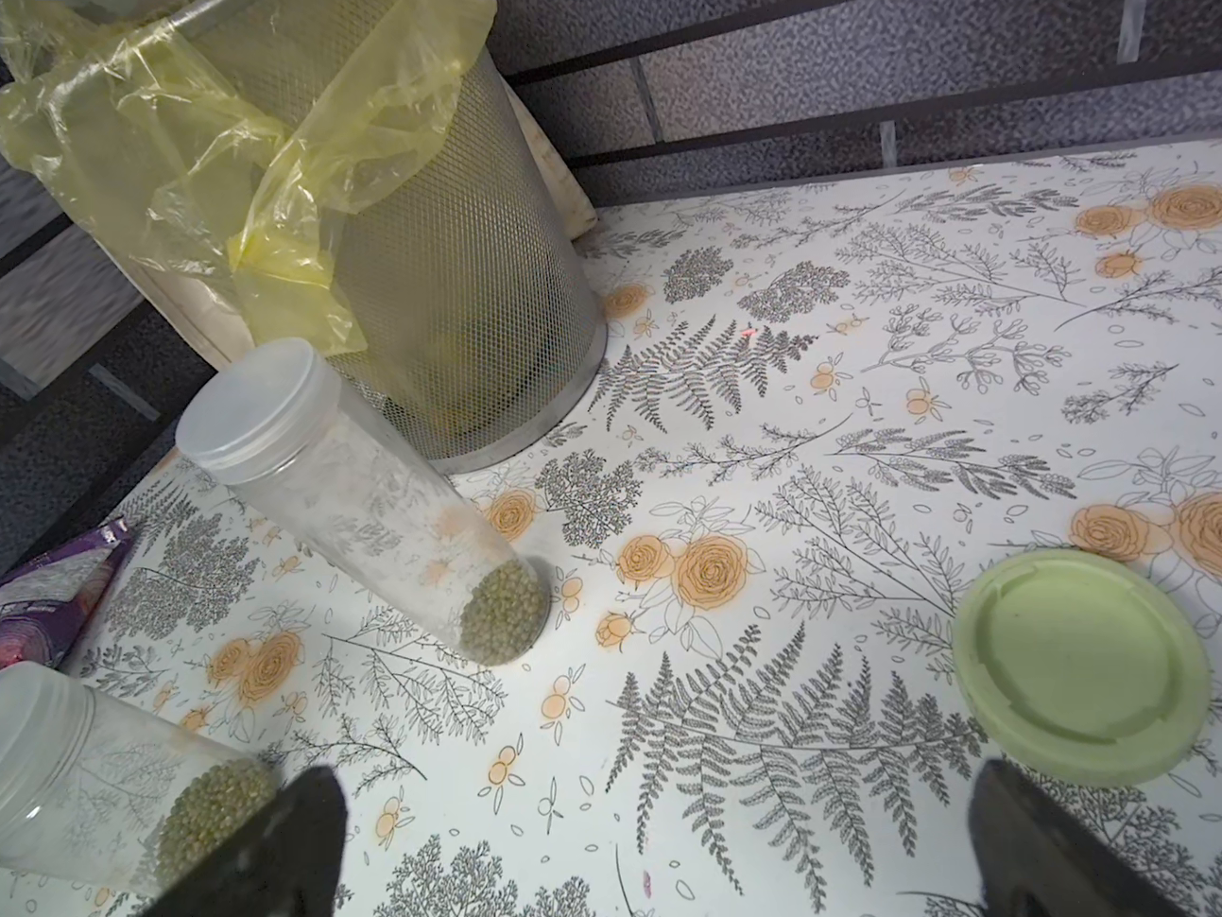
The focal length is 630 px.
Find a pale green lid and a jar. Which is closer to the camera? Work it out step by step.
Pale green lid: at (1077, 647), depth ≈ 24.1 cm
Jar: at (283, 429), depth ≈ 21.7 cm
Depths: 21.7 < 24.1
Answer: jar
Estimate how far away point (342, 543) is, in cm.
25.1
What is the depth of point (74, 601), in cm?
49.6
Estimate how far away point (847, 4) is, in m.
0.46
